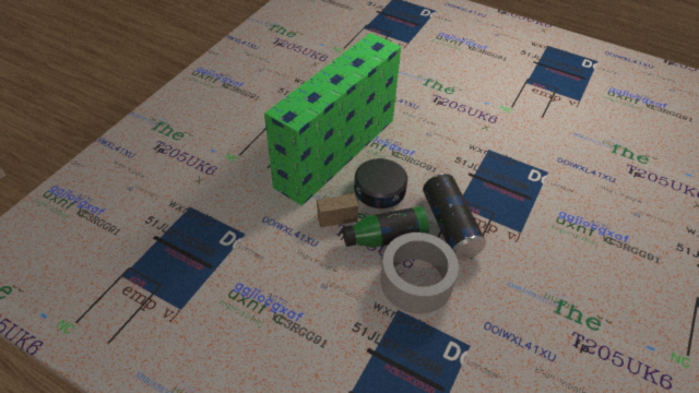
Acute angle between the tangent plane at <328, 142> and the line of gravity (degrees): 0
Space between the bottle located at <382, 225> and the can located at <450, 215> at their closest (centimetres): 2.1
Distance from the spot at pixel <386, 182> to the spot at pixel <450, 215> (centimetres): 11.8
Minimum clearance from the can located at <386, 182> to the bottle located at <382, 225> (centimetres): 2.8
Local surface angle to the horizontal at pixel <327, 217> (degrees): 90
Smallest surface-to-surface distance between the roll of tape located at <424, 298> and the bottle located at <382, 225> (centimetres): 0.8
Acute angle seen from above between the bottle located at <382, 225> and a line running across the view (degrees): 15
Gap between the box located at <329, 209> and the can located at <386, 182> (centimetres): 1.7
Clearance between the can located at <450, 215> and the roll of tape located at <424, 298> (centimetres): 1.0
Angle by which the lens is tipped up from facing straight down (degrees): 40
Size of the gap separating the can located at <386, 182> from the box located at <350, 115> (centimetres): 3.5
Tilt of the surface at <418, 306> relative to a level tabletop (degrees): 90
